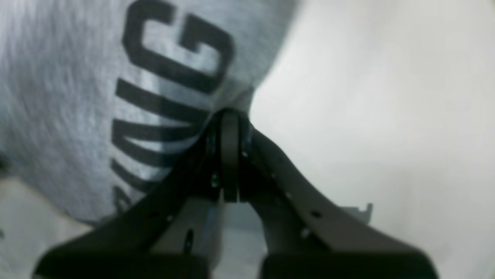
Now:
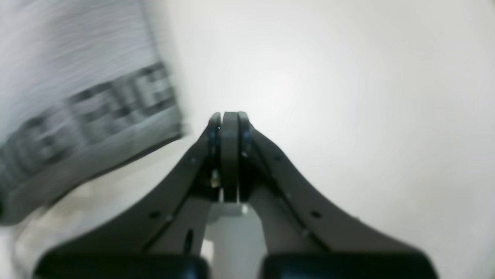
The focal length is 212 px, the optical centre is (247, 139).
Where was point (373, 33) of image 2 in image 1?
out of view
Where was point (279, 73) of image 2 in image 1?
[488, 19]
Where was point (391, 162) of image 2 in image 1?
out of view
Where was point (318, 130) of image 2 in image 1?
[493, 131]
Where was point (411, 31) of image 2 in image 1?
out of view
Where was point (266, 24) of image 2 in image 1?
out of view
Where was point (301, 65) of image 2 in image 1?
out of view
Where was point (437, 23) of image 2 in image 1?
out of view
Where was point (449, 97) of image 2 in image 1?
out of view
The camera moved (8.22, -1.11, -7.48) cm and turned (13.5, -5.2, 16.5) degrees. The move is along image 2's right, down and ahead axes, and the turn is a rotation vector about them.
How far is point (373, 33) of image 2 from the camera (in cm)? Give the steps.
Match in image 1: out of view, so can't triangulate
Estimated depth ≈ 17.1 cm
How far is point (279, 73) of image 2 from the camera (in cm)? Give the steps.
Match in image 1: (488, 19)
Lens distortion: too large to triangulate
Estimated depth ≈ 17.9 cm
